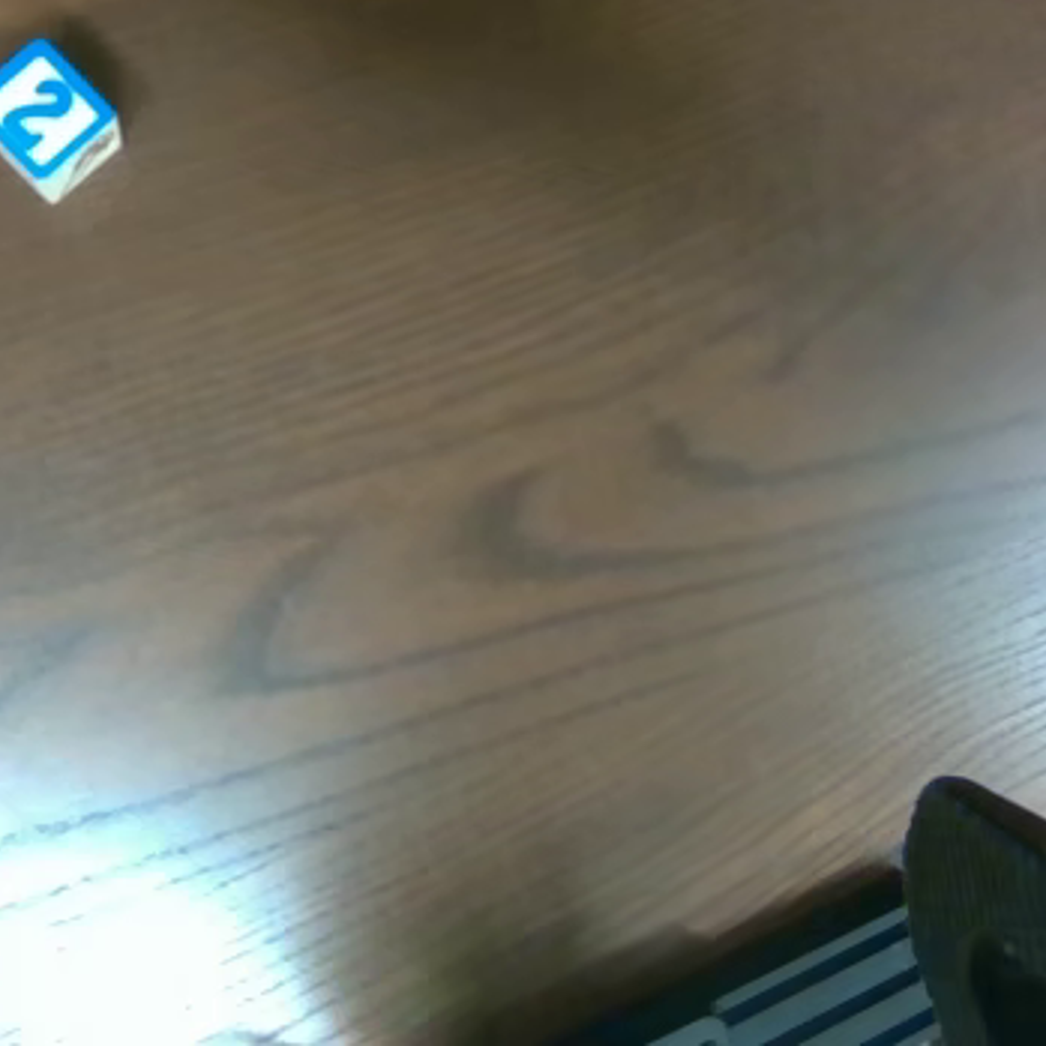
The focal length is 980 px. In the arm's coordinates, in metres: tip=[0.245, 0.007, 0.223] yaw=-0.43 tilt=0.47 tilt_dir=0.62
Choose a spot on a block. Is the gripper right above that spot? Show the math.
Block: pixel (46, 118)
Spot straight below the gripper: (250, 588)
Gap right in the image: about -0.059 m
Gap up in the image: about 0.137 m
Image right, in the arm's axes = (cos(yaw), sin(yaw)) = (cos(-0.43), sin(-0.43)) = (0.909, -0.417)
Image up, in the arm's axes = (-sin(yaw), cos(yaw)) = (0.417, 0.909)
Move = gap right * image right + gap up * image up = -0.059 * (0.909, -0.417) + 0.137 * (0.417, 0.909) = (0.003, 0.149) m
Target = tip + move = (0.245, 0.007) + (0.003, 0.149) = (0.248, 0.156) m
Length of the move = sqrt(0.003^2 + 0.149^2) = 0.149 m
Lined up (within 0.02 m)? 0.149 >= 0.02, so no
